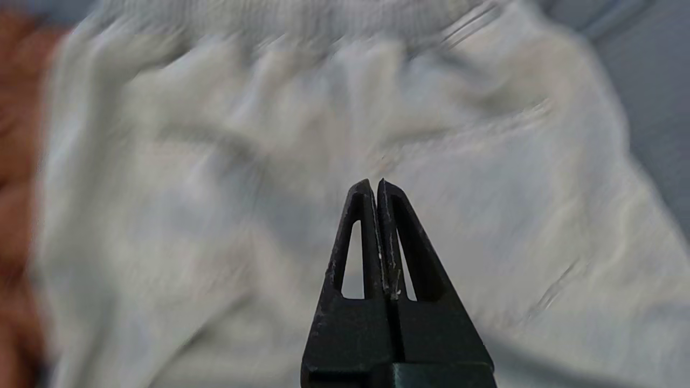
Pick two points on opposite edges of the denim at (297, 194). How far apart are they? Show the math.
Real size ≈ 50.7 cm
Endpoints: (38, 194), (658, 194)
Size in the image = 658 - 38 = 620 px
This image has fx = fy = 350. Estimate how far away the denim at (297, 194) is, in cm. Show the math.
Distance = focal length * real size / size in the image = 350 * 50.7 / 620 = 28.6 cm
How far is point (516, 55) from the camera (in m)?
0.231
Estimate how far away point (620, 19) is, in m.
0.267
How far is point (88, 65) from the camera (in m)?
0.268
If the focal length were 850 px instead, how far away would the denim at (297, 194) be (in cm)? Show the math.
Distance = focal length * real size / size in the image = 850 * 50.7 / 620 = 69.5 cm
